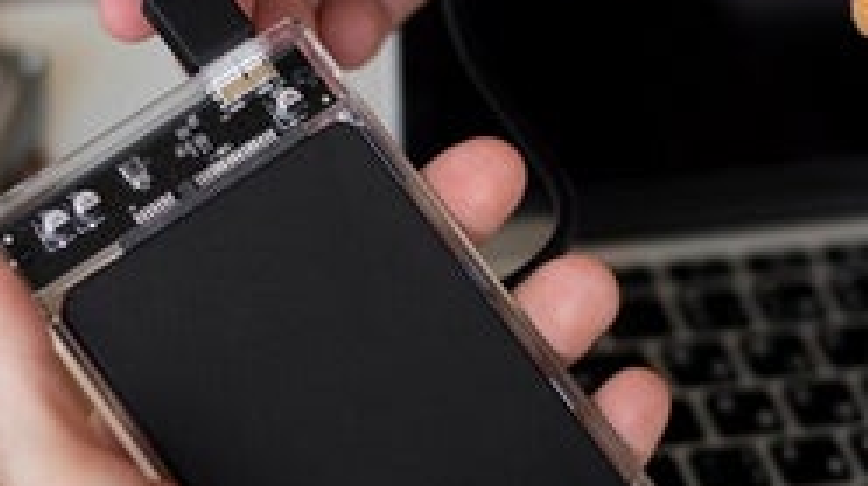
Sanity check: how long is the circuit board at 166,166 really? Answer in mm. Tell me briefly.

I'd say 68mm.

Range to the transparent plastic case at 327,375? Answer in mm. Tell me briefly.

Its depth is about 630mm.

